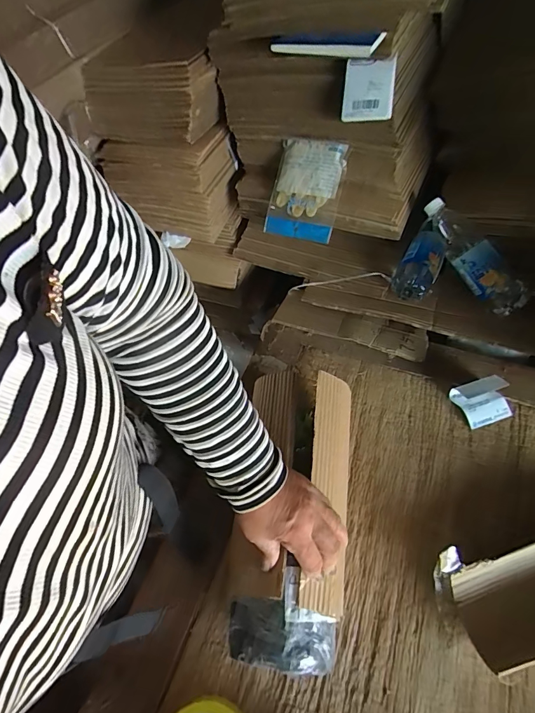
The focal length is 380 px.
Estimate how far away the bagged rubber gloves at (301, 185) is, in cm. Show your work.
Opposite edges: (318, 140), (296, 239)
Actual size ≈ 19.5 cm
Apparent size = √((318 - 296)² + (239 - 140)²) = 101 px
Depth = focal length × actual size / apparent size = 380 × 19.5 / 101 = 73.4 cm
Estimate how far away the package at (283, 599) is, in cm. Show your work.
Opposite edges: (291, 371), (279, 672)
Actual size ≈ 38.3 cm
Apparent size = √((291 - 279)² + (672 - 371)²) = 301 px
Depth = focal length × actual size / apparent size = 380 × 38.3 / 301 = 48.4 cm
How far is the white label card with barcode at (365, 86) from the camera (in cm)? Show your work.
Opposite edges: (368, 59), (368, 122)
Actual size ≈ 10.2 cm
Apparent size = 122 - 59 = 63 px
Depth = focal length × actual size / apparent size = 380 × 10.2 / 63 = 61.5 cm
